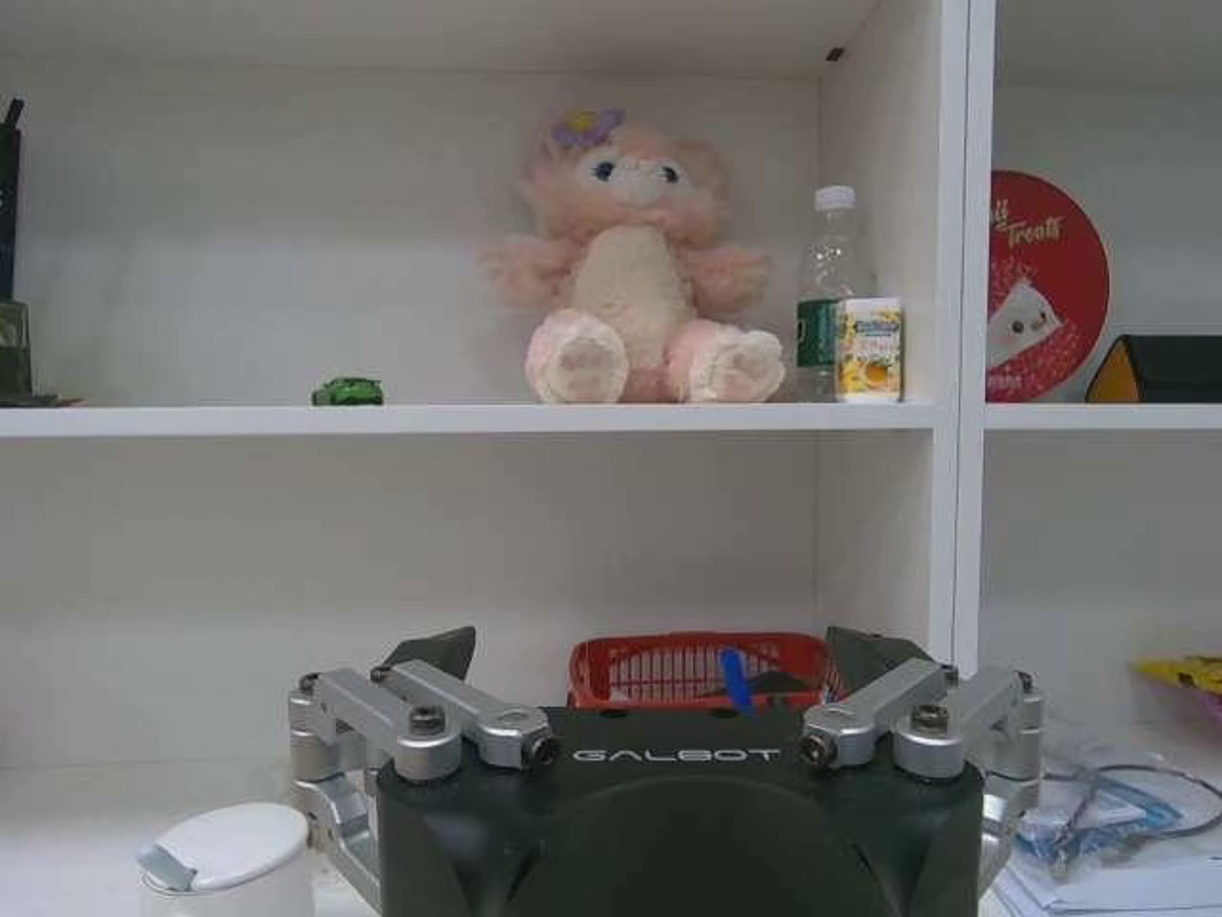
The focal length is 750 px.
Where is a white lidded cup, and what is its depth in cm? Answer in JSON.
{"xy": [226, 853], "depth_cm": 42.1}
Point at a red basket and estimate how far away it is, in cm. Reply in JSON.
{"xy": [699, 671], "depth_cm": 76.7}
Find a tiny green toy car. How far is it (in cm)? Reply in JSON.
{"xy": [348, 390], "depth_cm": 58.5}
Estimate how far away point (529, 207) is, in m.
0.681
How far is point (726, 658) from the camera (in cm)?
54.3
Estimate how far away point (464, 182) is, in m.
0.728
